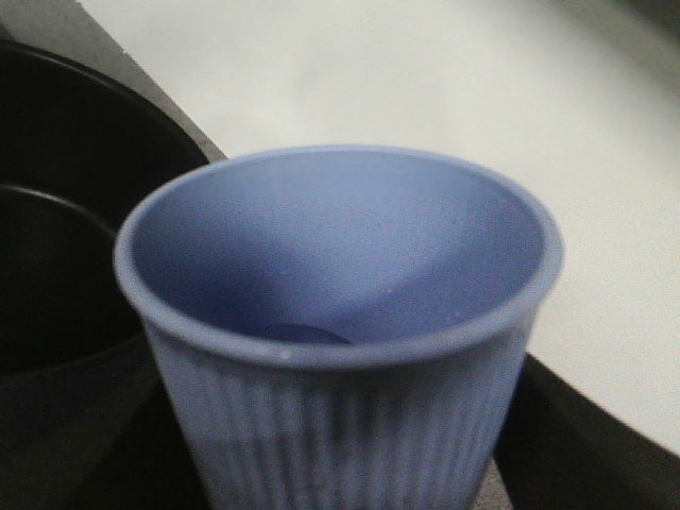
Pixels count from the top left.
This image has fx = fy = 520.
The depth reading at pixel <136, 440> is 8.6cm.
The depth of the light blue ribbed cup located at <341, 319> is 14.8cm.
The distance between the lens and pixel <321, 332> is 14.8cm.
